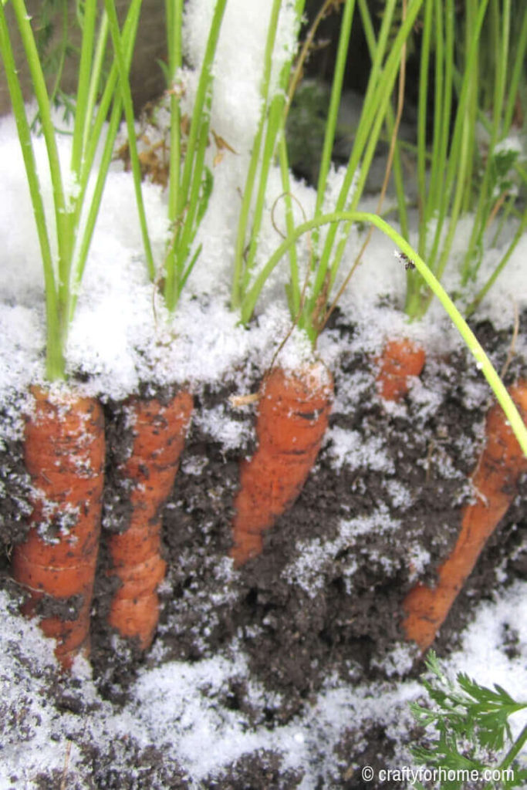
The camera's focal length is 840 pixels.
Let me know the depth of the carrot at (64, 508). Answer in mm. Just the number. 403
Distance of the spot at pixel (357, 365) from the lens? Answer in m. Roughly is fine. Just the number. 0.46
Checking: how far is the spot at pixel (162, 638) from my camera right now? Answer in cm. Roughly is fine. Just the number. 47
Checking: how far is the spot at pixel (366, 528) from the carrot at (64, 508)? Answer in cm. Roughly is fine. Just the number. 17
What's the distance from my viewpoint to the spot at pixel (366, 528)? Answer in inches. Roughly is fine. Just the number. 18
